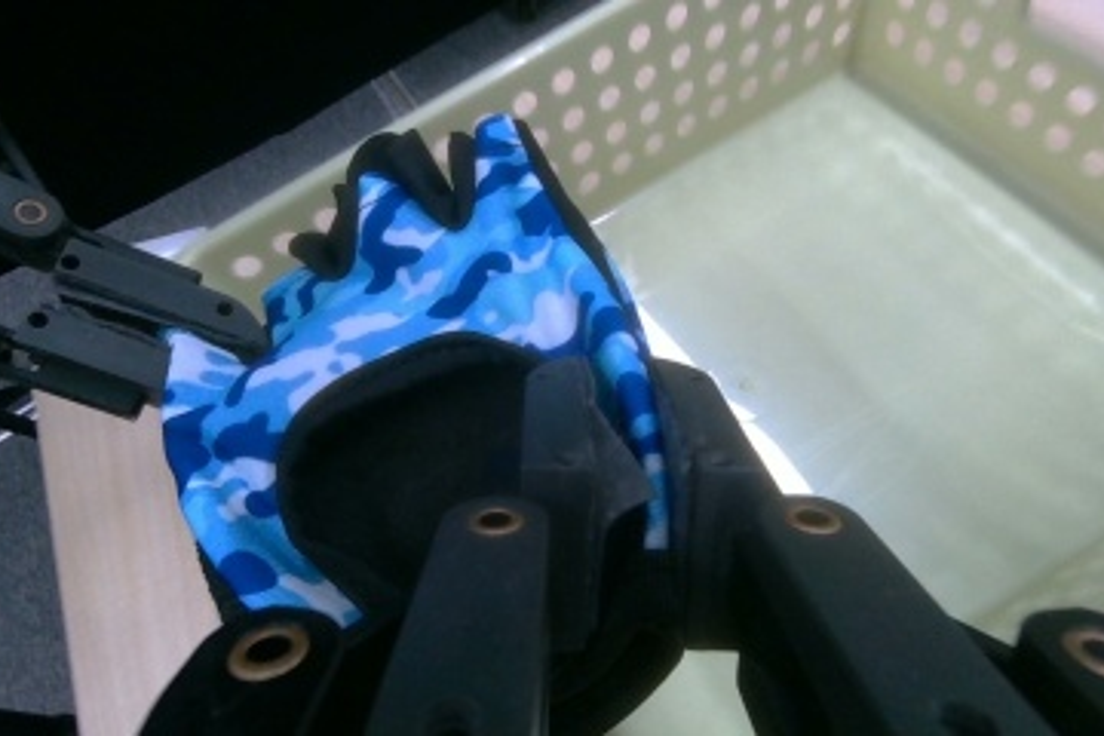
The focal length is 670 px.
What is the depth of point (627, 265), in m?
0.26
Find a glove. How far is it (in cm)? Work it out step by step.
Position in the image: (455, 286)
Endpoints: (163, 429), (636, 313)
Span in pixels = √((636 − 163)² + (429 − 313)²) = 487 px
Physical span ≈ 7.0 cm
Depth = focal length × physical span / span in pixels = 670 × 7.0 / 487 = 9.6 cm
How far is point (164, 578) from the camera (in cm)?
24.5
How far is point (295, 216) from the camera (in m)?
0.21
